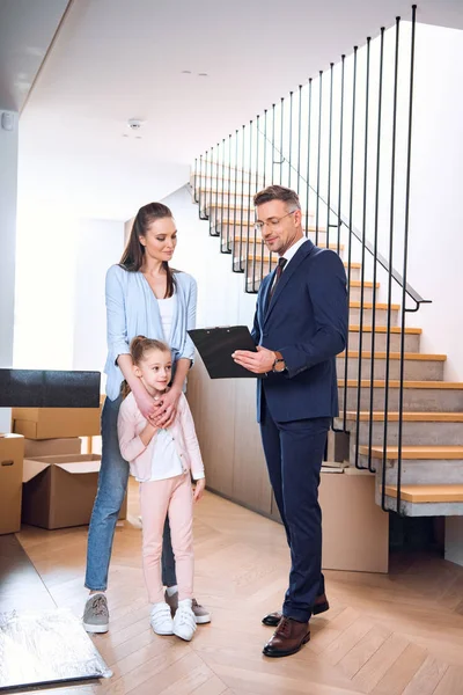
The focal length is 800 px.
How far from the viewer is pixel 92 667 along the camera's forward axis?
7.61 ft

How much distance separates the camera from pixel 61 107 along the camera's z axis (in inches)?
190

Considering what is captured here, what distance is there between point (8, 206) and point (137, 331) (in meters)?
2.65

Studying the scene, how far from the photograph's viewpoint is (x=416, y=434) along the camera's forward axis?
3.63 meters

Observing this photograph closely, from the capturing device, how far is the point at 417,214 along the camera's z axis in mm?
4473

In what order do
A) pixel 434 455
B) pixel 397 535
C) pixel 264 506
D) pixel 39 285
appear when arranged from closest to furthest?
pixel 434 455 → pixel 397 535 → pixel 264 506 → pixel 39 285

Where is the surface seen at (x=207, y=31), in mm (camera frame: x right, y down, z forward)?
(-108, -1432, 3615)

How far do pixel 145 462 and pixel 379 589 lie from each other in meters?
1.31

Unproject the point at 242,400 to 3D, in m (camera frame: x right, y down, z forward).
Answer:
(0.07, 0.35, 5.34)

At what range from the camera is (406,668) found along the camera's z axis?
8.05 feet

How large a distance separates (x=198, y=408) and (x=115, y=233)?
11.2 feet

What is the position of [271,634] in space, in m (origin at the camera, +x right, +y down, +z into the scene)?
(0.14, 0.98, 2.73)

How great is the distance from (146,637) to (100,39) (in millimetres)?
2673

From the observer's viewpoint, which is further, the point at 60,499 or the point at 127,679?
the point at 60,499

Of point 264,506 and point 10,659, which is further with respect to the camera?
point 264,506

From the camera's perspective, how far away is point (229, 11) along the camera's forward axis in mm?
3379

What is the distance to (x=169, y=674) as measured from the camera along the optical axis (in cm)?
232

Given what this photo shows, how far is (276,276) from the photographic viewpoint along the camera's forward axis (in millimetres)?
2721

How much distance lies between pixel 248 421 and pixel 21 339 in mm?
4345

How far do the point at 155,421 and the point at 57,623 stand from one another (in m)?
0.79

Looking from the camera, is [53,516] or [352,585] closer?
[352,585]

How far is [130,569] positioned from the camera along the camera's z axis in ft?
11.4

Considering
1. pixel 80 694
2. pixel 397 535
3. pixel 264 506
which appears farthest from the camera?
pixel 264 506
